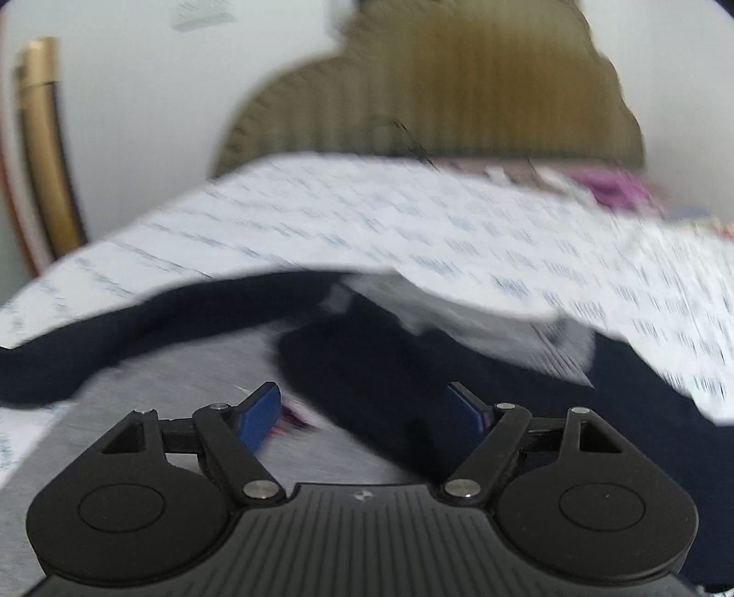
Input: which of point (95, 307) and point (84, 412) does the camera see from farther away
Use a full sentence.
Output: Of point (95, 307) and point (84, 412), the more distant from the viewpoint is point (95, 307).
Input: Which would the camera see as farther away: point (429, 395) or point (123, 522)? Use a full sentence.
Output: Given point (429, 395) and point (123, 522), the farther one from the lens is point (429, 395).
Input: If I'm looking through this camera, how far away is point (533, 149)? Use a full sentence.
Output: The camera is separated from point (533, 149) by 1.097 metres.
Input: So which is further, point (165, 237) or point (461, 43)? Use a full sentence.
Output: As for point (165, 237) and point (461, 43), the farther away is point (461, 43).
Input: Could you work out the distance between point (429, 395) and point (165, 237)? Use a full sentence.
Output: As the crow flies, point (429, 395) to point (165, 237) is 0.403 metres.
